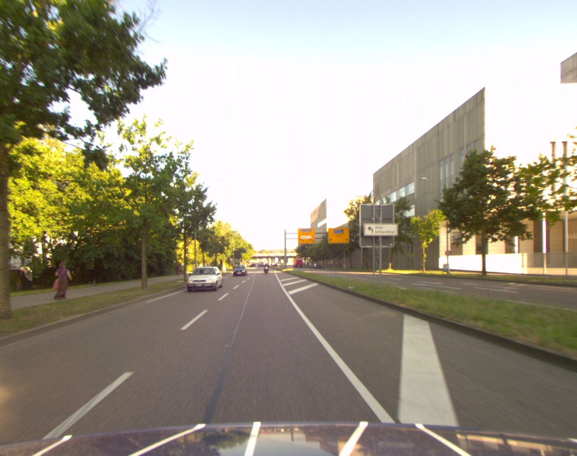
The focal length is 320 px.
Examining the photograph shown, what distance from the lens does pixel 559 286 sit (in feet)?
67.2

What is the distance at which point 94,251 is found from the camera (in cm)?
2273

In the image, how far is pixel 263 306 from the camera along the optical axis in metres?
11.5

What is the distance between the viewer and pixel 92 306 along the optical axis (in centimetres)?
1086

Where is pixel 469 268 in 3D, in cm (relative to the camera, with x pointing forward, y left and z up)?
(4190, -2244, -525)

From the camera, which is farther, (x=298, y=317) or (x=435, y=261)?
(x=435, y=261)

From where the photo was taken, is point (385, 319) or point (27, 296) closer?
point (385, 319)

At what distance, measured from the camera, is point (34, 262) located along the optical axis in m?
18.9

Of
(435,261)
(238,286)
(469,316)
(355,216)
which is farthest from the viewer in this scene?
(355,216)

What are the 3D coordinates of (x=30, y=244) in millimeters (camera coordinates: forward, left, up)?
(18033, 16044, -964)

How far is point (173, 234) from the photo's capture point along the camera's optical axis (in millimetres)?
24618

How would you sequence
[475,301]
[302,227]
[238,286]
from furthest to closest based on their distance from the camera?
[302,227], [238,286], [475,301]

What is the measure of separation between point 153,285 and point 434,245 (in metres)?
42.5

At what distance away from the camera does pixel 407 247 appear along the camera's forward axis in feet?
193

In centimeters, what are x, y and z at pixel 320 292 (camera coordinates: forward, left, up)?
(1644, -160, -338)

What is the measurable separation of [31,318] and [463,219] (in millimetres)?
32498

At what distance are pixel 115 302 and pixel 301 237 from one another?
164 feet

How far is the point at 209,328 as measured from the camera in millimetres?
7670

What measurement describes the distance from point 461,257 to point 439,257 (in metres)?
4.87

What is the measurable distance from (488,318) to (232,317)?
666cm

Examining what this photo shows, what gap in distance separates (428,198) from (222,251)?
33071 millimetres

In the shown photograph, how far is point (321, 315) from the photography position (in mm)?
9549

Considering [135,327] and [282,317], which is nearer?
[135,327]
